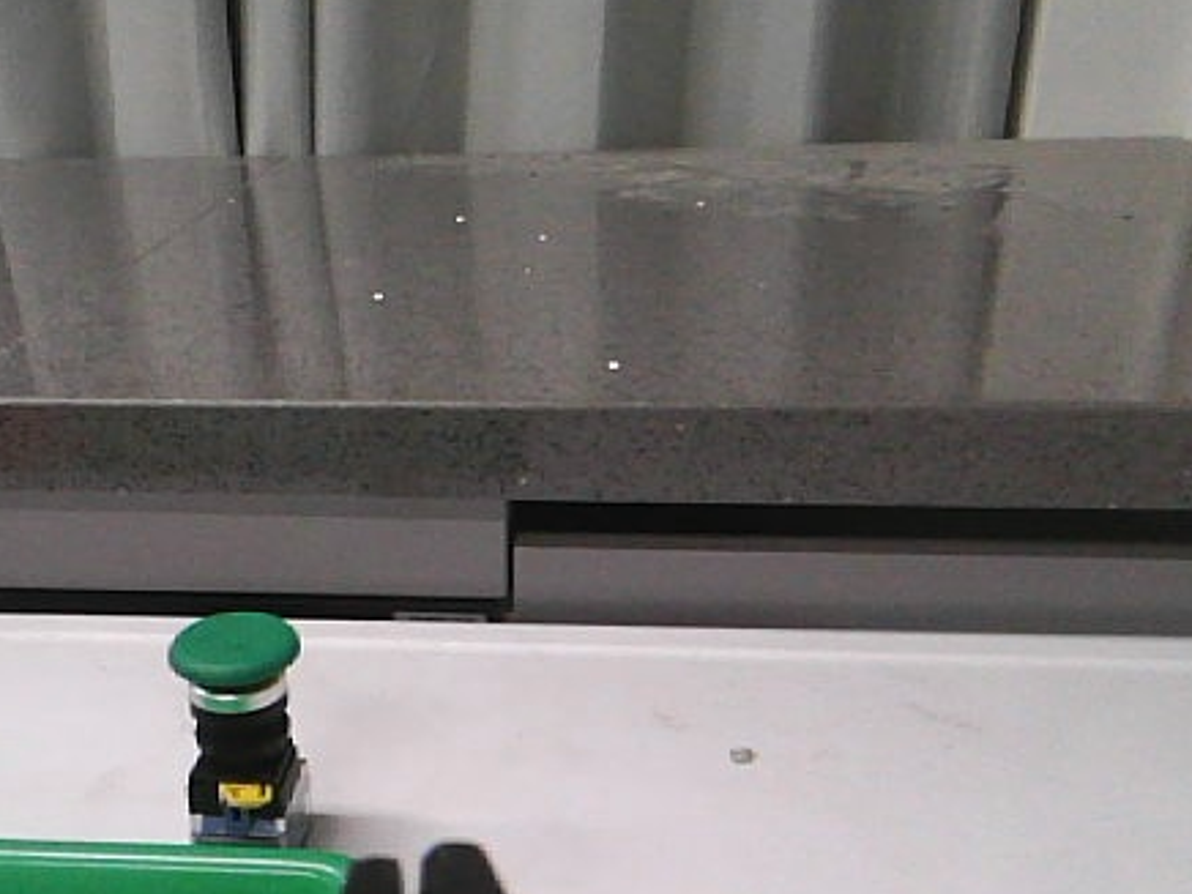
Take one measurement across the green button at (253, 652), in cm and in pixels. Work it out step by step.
Real size ≈ 3.7 cm
Edge pixels: (170, 652), (299, 652)
Apparent size = 299 − 170 = 129 px
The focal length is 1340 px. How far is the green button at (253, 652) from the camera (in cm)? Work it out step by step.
Distance = focal length × real size ÷ apparent size = 1340 × 3.7 ÷ 129 = 38.4 cm
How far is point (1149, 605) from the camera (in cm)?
52.9
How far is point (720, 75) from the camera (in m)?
1.05
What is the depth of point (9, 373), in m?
0.56
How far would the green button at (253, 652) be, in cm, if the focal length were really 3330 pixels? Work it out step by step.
Distance = focal length × real size ÷ apparent size = 3330 × 3.7 ÷ 129 = 95.5 cm
